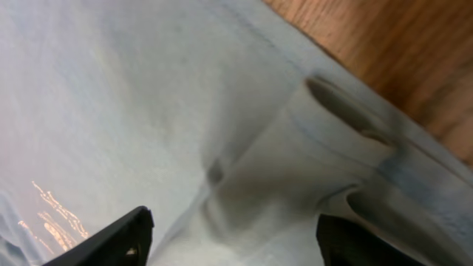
Prompt: how far is the cloth seen at [150, 85] away from the gripper tips
Response: 3.0in.

